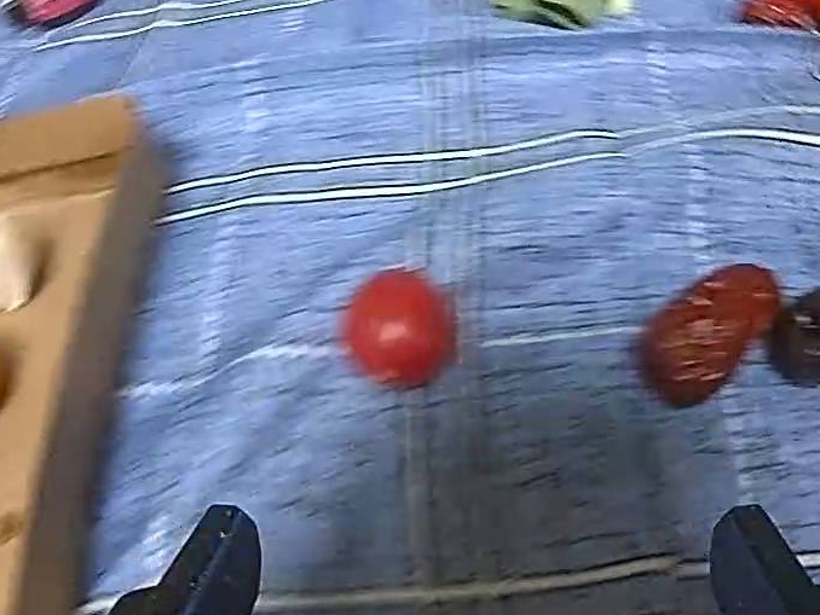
**What's the camera depth reading for the cardboard tray seen at (93, 337), in inches? Round it. Leave out the unit.**
8

**Could a parallel gripper set to 0.53 inches close around the red tomato seen at (398, 325)? Write 1 for yes and 0 for no.**
0

